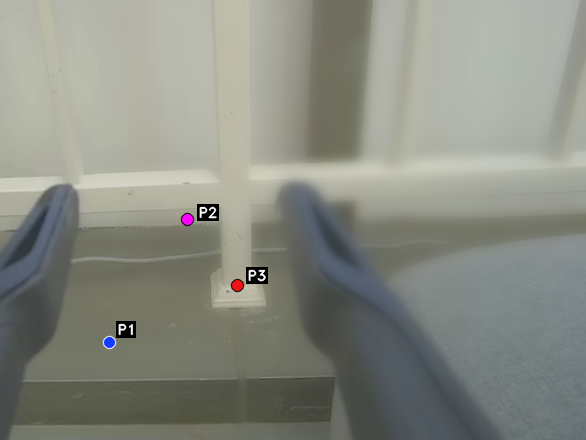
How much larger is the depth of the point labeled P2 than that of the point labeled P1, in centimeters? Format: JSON {"result_cm": 25.0}
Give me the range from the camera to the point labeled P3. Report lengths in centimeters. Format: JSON {"result_cm": 71.6}
